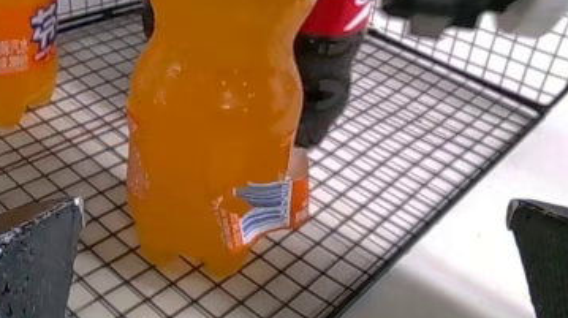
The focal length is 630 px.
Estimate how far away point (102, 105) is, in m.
0.341
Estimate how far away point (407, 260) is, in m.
0.274
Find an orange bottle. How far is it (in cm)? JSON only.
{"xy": [215, 87], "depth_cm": 19.9}
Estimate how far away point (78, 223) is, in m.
0.099
